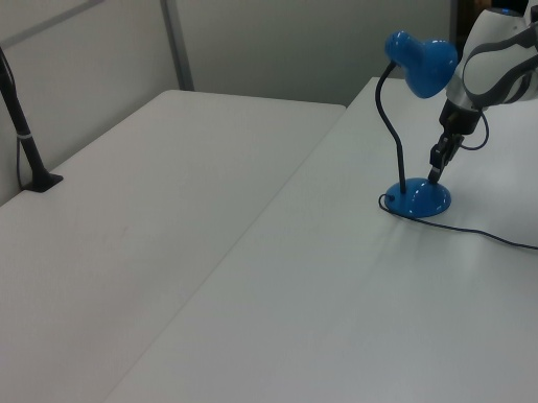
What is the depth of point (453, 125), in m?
1.23
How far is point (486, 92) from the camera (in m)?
1.05
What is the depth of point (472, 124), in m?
1.24
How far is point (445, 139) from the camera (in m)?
1.25
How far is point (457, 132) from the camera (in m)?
1.24
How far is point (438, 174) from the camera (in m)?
1.33
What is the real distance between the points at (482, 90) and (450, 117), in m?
0.18
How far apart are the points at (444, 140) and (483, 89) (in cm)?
21.0
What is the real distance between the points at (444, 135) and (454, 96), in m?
0.08
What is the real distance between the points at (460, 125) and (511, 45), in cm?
23.8
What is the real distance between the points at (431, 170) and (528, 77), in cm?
31.0
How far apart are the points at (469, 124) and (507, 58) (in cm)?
22.3
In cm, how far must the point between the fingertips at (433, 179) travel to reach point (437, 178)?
1.5
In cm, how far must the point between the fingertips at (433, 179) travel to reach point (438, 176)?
1.8
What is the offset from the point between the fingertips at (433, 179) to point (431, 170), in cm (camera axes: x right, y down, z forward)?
-0.6, -1.5, -2.2
